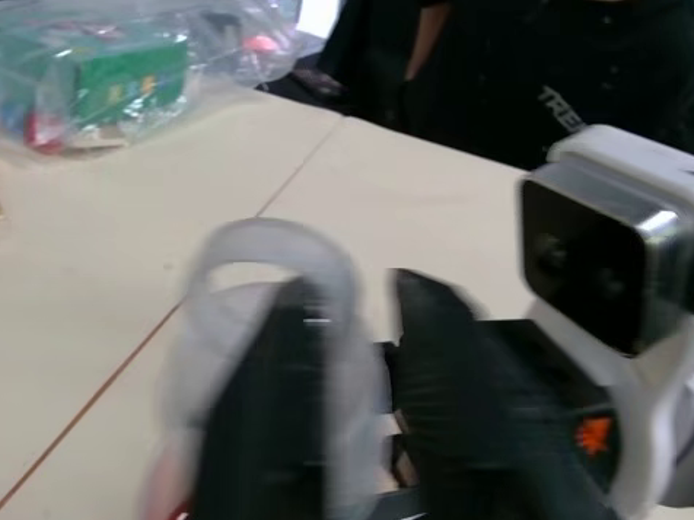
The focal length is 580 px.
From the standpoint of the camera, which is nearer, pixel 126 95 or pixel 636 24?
pixel 126 95

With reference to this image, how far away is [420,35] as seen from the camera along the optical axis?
95.8cm

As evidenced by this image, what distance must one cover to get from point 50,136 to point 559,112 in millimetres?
704

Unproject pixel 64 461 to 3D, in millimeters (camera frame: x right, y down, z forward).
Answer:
(-135, 97, 267)

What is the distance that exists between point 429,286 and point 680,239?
6.8 cm

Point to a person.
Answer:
(566,26)

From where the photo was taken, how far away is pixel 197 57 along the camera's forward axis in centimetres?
60.2

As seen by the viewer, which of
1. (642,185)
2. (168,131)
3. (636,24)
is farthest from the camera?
(636,24)

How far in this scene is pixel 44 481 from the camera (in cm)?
25.6

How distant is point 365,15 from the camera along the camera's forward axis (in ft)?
3.612

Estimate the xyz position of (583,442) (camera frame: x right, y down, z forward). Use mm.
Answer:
(62, 48, 156)

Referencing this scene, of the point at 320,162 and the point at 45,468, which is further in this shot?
the point at 320,162

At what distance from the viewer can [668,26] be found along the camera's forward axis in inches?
32.67

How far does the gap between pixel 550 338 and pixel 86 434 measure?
227mm

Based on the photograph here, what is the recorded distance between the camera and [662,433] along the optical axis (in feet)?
0.520

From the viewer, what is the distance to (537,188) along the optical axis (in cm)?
15.0

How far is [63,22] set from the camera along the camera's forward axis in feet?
1.666

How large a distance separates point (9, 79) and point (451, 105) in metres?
0.653
